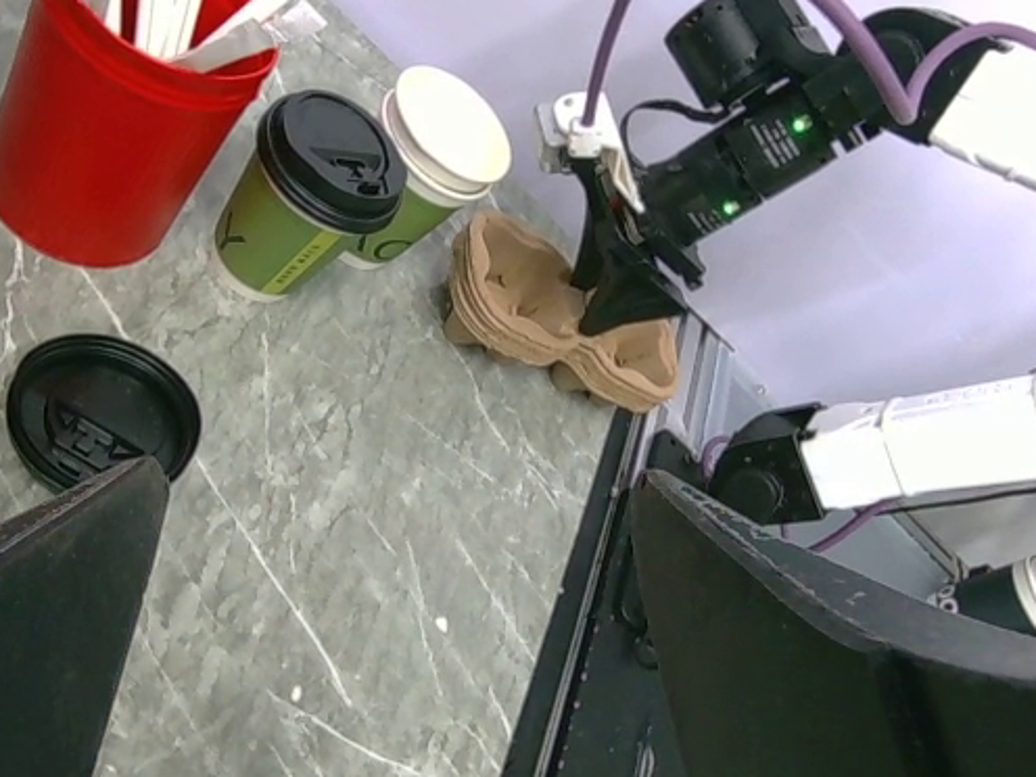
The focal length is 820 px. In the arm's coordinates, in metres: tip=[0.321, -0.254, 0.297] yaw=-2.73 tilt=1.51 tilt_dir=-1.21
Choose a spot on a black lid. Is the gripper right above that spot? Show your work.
Black lid: pixel (97, 404)
Going straight down, the gripper lands at: (40, 745)
Gap right in the image ≈ -0.018 m (as if seen from straight overhead; perspective puts the point's pixel right of the landing spot)
Gap up in the image ≈ 0.156 m
Image right, in the arm's axes = (cos(yaw), sin(yaw)) = (cos(-2.73), sin(-2.73)) = (-0.916, -0.400)
Image up, in the arm's axes = (-sin(yaw), cos(yaw)) = (0.400, -0.916)
Move = gap right × image right + gap up × image up = -0.018 × (-0.916, -0.400) + 0.156 × (0.400, -0.916) = (0.079, -0.136) m
Target = tip + move = (0.321, -0.254) + (0.079, -0.136) = (0.400, -0.390) m
Length of the move = √(0.079² + (-0.136)²) = 0.157 m
Lined up (within 0.02 m)? 0.157 ≥ 0.02, so no
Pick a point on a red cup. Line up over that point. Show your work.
Red cup: pixel (105, 136)
Going straight down, the gripper lands at: (40, 745)
Gap right in the image ≈ -0.060 m (as if seen from straight overhead; perspective puts the point's pixel right of the landing spot)
Gap up in the image ≈ 0.241 m
Image right, in the arm's axes = (cos(yaw), sin(yaw)) = (cos(-2.73), sin(-2.73)) = (-0.916, -0.400)
Image up, in the arm's axes = (-sin(yaw), cos(yaw)) = (0.400, -0.916)
Move = gap right × image right + gap up × image up = -0.060 × (-0.916, -0.400) + 0.241 × (0.400, -0.916) = (0.151, -0.197) m
Target = tip + move = (0.321, -0.254) + (0.151, -0.197) = (0.472, -0.451) m
Length of the move = √(0.151² + (-0.197)²) = 0.248 m
Already lined up (within 0.02 m)? 0.248 ≥ 0.02, so no
